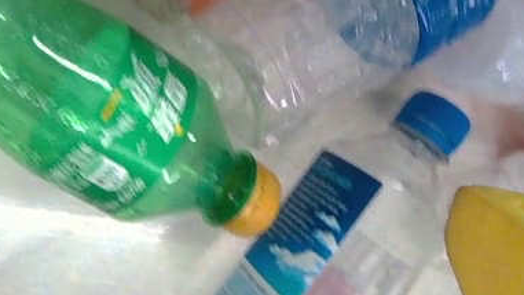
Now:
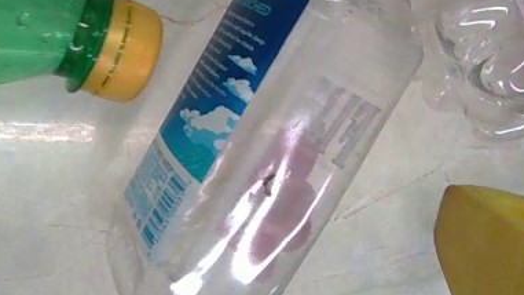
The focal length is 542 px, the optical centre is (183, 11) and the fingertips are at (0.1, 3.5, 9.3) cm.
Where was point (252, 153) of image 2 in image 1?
[324, 290]
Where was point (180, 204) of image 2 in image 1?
out of view
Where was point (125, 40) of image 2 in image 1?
[261, 196]
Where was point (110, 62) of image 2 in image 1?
[249, 210]
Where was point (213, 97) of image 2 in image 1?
[303, 242]
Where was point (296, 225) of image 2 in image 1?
out of view
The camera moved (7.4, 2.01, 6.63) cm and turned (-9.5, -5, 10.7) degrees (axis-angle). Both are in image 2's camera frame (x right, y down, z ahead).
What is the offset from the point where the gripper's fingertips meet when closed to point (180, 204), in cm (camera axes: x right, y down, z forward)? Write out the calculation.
Match in image 1: out of view, so can't triangulate
Depth by eye: about 15.7 cm
Right of the camera = (x - centre x) * depth / focal length = (180 - 183) * 15.7 / 542 = -0.1 cm
Down from the camera = (y - centre y) * depth / focal length = (204 - 11) * 15.7 / 542 = 5.6 cm
From the fingertips = (right, down, depth) - fingertips = (-0.1, 5.6, 15.7) - (0.1, 3.5, 9.3) = (-0.2, 2.1, 6.4) cm
Between the fingers? no
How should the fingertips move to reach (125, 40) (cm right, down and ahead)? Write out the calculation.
Match in image 1: (261, 196)
Lens distortion: small
Corrected for the turn = (261, 196) rotated by (9.5, 5, -10.7) degrees = (330, 82)
Parallax in x = 330 - 125 = 205 px
Pixels from centre = 330 - 183 = 147 px
Depth = (focal length * move right - pixels from centre * move ahead) / parallax = (542 * 7.4 - 147 * 6.63) / 205 = (4010.8 - 974.61) / 205 = 3036.19 / 205 = 14.8 cm
Right of the camera = (x - centre x) * depth / focal length = (125 - 183) * 14.8 / 542 = -1.6 cm
Down from the camera = (y - centre y) * depth / focal length = (40 - 11) * 14.8 / 542 = 0.8 cm
From the fingertips = (right, down, depth) - fingertips = (-1.6, 0.8, 14.8) - (0.1, 3.5, 9.3) = (-1.7, -2.7, 5.5) cm
Between the fingers? no
